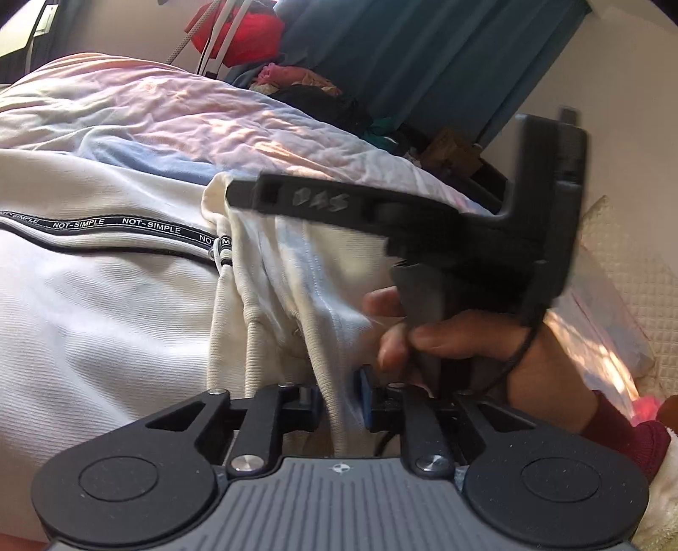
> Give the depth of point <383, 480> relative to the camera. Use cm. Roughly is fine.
About 6cm.
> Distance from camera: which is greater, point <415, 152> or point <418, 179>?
The more distant is point <415, 152>.
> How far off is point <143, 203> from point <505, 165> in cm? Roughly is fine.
Approximately 207cm.
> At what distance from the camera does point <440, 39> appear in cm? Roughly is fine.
Looks like 122cm.
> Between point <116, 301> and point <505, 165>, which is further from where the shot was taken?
point <505, 165>
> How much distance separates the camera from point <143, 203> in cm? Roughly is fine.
18cm or so.
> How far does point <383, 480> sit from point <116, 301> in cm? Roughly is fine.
Roughly 15cm.
